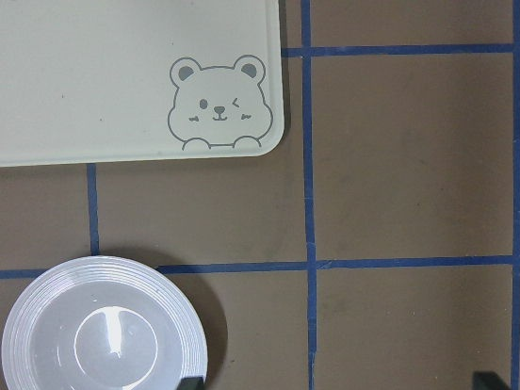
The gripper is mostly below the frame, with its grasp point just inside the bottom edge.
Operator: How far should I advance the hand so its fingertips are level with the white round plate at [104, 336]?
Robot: 33.3 centimeters.
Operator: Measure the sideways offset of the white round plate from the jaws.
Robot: Left by 24.2 centimeters.
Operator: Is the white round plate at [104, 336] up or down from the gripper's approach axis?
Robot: Down.
